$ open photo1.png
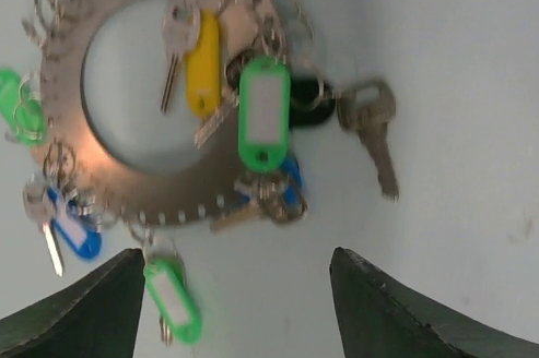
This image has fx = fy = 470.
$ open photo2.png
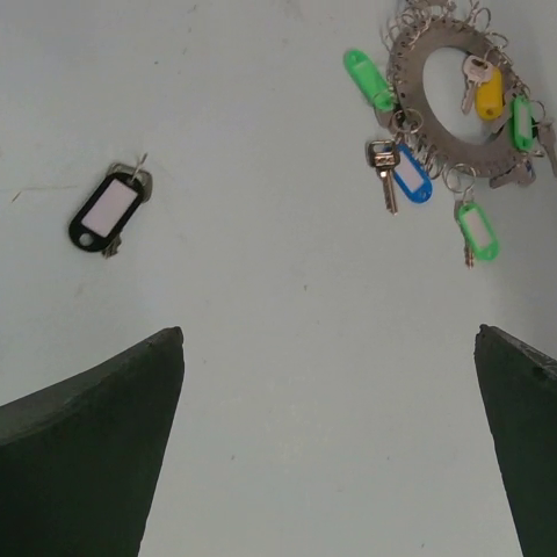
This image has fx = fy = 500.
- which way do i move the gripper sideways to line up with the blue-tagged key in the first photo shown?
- Left
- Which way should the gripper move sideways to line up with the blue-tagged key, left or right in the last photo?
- Right
